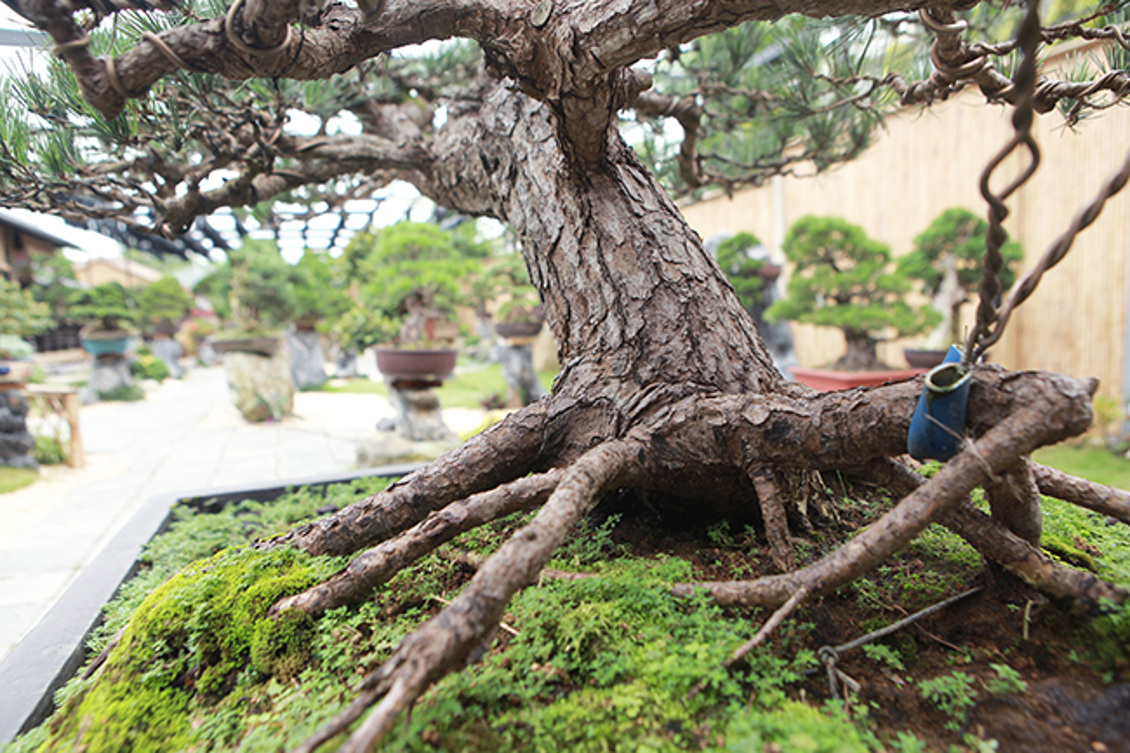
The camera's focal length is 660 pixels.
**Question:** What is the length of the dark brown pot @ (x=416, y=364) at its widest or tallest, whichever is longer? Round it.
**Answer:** 0.4 m

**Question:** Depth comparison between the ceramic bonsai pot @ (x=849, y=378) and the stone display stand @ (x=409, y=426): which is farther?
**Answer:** the stone display stand

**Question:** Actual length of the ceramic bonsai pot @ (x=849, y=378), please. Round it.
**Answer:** 0.7 m

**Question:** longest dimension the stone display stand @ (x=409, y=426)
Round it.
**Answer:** 0.7 m

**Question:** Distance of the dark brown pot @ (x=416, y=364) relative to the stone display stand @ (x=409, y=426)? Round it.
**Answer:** 0.5 m

